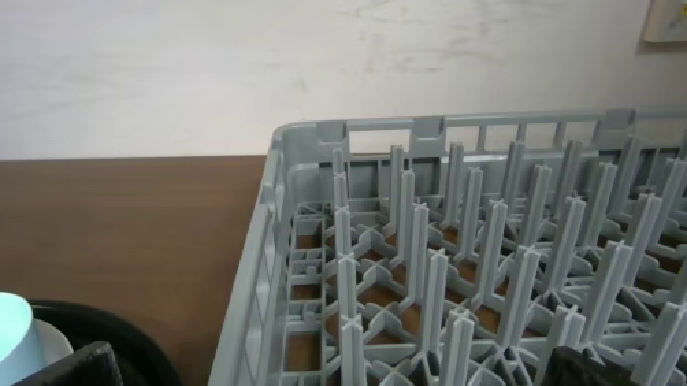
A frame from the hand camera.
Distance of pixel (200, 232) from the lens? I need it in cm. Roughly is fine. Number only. 47
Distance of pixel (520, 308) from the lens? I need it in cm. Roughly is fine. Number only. 29
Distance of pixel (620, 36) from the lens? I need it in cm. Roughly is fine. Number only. 57
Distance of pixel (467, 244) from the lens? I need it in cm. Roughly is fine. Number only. 40
